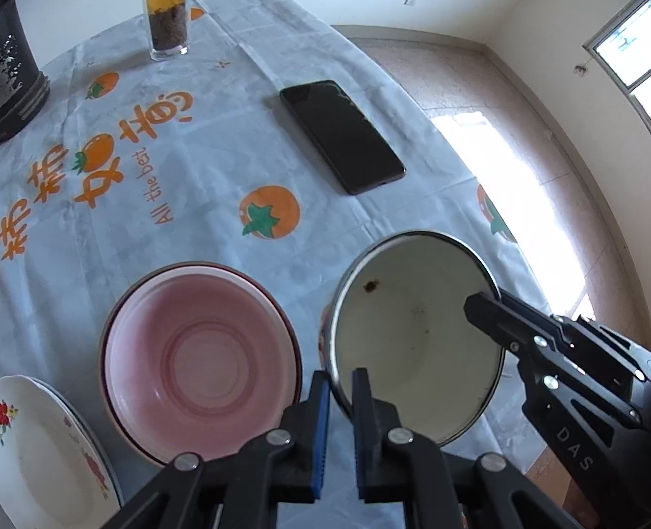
From where this photo was taken, how far away is pixel 528,169 in millimetres? No need to be exact. 1709 millimetres
In terms of distance from the camera, by what margin does pixel 560,152 exceed pixel 357,526 in millimetres? No need to be exact. 1836 millimetres
Is the camera more than 210 millimetres away from pixel 483,197? True or false? true
Pick the nearer of pixel 409,419 and pixel 486,451. pixel 409,419
